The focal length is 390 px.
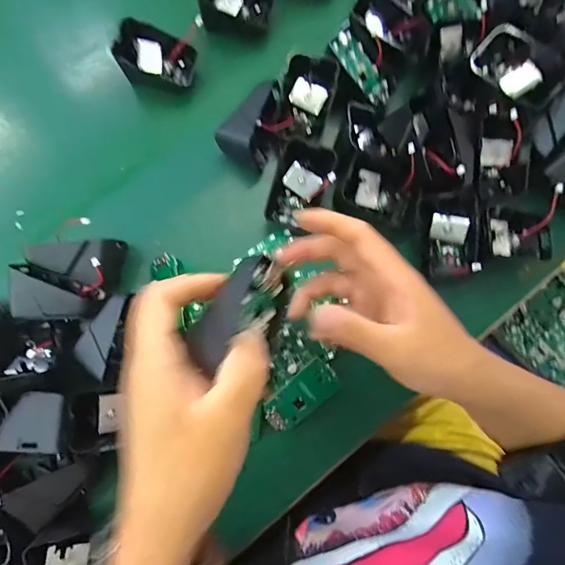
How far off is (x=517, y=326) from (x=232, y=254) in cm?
51.3

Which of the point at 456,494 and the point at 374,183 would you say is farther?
the point at 374,183

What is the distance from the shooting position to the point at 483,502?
229 mm

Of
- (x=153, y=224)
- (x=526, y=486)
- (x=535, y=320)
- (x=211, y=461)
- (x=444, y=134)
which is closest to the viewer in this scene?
(x=211, y=461)

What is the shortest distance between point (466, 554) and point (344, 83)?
0.335 m

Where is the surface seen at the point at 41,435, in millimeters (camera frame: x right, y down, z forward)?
(-154, 98, 242)

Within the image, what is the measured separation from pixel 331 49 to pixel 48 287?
0.293 metres

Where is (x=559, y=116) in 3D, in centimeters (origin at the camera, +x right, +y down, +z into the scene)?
(22.3, -13.3, 32.4)

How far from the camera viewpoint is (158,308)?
0.615 feet

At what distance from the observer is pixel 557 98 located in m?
0.324

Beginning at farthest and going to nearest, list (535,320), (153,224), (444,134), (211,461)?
(535,320), (153,224), (444,134), (211,461)

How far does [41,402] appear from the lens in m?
0.255

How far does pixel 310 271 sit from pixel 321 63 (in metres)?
0.173

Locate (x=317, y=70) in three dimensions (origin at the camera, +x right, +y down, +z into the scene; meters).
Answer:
(0.029, -0.178, 0.333)

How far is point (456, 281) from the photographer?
0.339 metres

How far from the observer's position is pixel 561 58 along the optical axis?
0.321 m

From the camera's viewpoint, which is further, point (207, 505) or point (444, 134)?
point (444, 134)

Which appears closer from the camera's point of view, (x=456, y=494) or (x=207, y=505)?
(x=207, y=505)

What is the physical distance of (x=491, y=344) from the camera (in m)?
0.418

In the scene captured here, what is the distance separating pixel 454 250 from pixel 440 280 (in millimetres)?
28

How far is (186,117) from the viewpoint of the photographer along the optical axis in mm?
396

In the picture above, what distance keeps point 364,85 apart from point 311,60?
50 mm

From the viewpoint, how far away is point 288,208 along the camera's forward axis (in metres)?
0.336
